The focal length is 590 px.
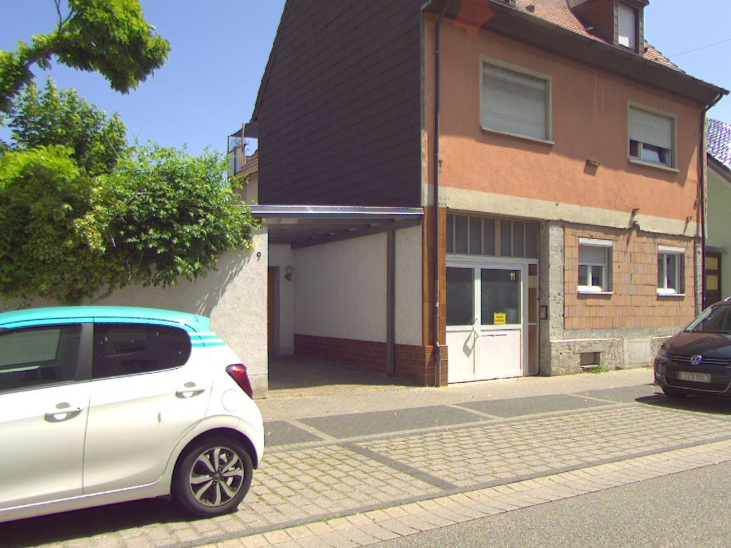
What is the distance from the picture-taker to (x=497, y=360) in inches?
488

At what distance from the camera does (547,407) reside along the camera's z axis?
850cm

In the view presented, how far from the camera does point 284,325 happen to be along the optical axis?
1478 centimetres

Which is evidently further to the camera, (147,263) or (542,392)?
(542,392)

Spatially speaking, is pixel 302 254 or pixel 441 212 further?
pixel 302 254

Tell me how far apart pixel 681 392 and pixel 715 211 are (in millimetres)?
11439

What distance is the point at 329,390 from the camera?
932cm

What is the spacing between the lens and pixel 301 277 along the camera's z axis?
47.3ft

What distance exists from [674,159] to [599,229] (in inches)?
146

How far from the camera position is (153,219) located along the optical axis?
7.64 metres

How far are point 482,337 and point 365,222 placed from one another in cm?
330

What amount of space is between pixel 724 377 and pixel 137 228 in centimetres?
868

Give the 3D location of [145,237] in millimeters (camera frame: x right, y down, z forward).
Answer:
(-2810, -447, 7314)

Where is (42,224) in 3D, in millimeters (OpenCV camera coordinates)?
(-3897, -573, 6847)

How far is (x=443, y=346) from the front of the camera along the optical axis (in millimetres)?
11571

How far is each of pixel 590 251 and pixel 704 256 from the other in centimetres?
727

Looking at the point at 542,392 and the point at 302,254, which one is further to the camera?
the point at 302,254

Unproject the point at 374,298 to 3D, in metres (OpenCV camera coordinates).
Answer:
(0.17, 0.48, 11.98)

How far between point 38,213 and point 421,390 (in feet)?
20.4

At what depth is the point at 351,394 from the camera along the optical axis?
9142 millimetres

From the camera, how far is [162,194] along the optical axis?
25.6 feet

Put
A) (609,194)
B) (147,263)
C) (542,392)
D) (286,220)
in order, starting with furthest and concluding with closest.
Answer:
(609,194) > (286,220) > (542,392) > (147,263)

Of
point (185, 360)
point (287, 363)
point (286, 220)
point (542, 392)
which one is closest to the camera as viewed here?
point (185, 360)
